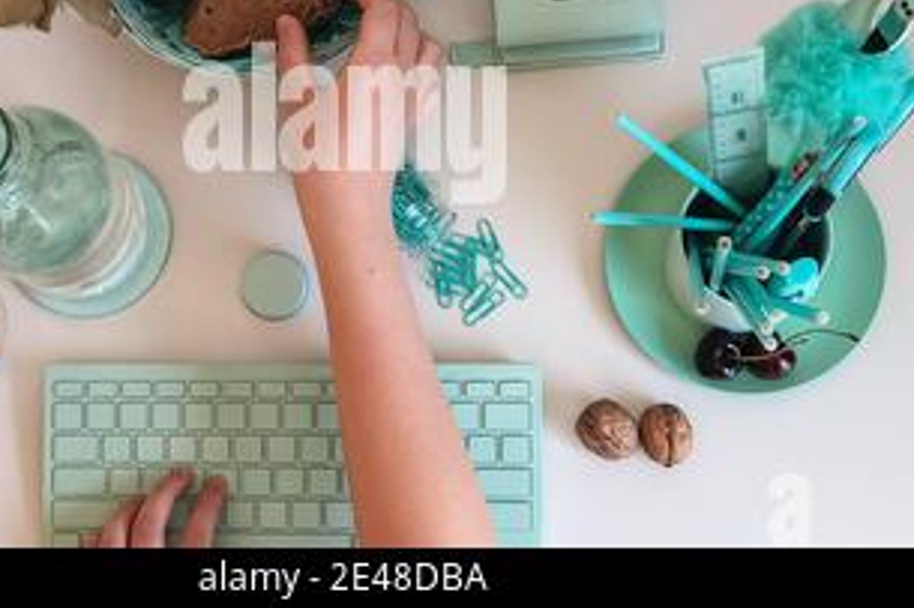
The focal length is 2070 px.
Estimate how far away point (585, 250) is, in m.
1.190
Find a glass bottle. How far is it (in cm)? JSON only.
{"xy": [49, 205], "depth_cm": 115.4}
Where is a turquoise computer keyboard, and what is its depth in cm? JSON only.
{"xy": [262, 444], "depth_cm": 119.0}
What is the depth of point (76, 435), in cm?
119.8
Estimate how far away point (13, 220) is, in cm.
114.4
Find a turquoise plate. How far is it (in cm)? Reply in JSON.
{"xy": [687, 327], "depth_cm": 117.6}
